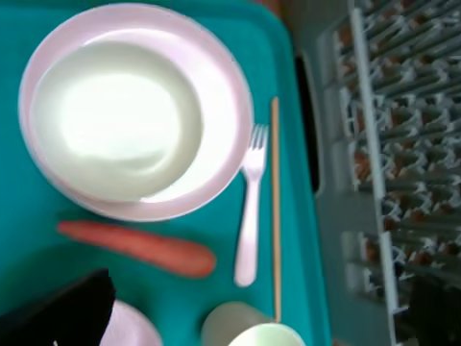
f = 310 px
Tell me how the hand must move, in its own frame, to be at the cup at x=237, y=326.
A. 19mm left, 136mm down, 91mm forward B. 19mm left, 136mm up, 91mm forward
A.

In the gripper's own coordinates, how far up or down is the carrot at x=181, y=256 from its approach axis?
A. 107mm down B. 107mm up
A.

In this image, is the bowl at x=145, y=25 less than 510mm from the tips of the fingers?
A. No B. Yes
B.

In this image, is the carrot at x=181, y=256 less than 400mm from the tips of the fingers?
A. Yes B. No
A.

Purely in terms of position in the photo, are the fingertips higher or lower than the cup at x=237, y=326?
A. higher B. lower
A.

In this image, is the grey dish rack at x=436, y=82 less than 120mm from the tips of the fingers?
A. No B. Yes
A.

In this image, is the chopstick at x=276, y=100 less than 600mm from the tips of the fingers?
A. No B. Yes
B.

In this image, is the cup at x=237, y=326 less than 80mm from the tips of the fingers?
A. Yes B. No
B.

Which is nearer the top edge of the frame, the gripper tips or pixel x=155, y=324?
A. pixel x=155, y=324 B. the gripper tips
B.

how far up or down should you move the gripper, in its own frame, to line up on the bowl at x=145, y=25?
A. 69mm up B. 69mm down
A.

